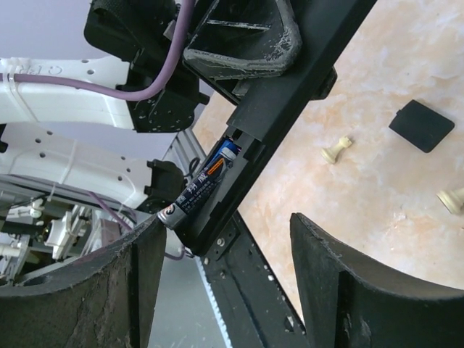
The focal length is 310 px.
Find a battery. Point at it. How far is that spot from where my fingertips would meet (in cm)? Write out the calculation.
Where the fingertips would meet: pixel (228, 219), depth ≈ 14.9 cm
Battery: pixel (194, 196), depth ≈ 13.5 cm
Ahead = object depth - fingertip depth = 13.5 - 14.9 = -1.4 cm
Right of the fingertips ≈ -1.4 cm
Down from the fingertips ≈ -1.2 cm
Straight-line distance = sqrt(ahead^2 + right^2 + down^2) = sqrt((-1.4)^2 + (-1.4)^2 + (-1.2)^2) = 2.3 cm
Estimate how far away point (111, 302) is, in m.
0.08
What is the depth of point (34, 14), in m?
0.58
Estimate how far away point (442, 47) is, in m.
0.34
